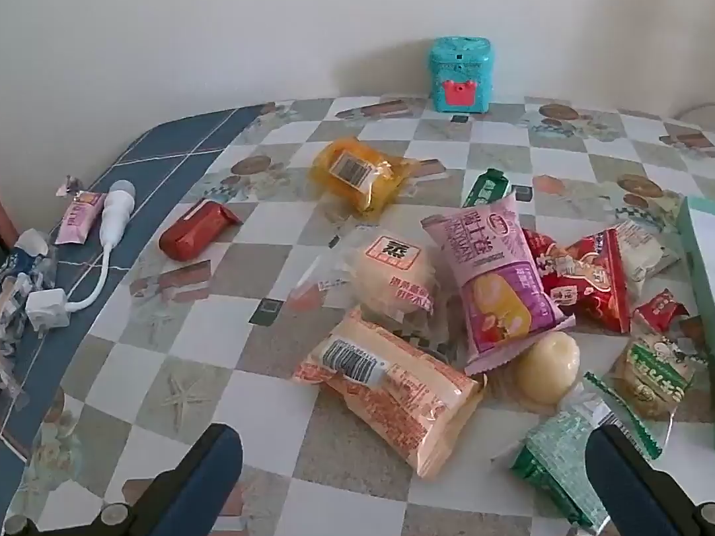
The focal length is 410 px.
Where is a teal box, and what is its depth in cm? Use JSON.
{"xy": [458, 62], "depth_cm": 40.6}
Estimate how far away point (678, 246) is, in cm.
30.0
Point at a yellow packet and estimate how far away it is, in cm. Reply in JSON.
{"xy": [355, 172], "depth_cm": 32.1}
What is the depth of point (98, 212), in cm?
40.3
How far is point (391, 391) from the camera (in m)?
0.206
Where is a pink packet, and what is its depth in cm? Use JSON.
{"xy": [510, 309], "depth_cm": 21.4}
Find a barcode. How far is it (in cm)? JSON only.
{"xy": [359, 366], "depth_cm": 21.1}
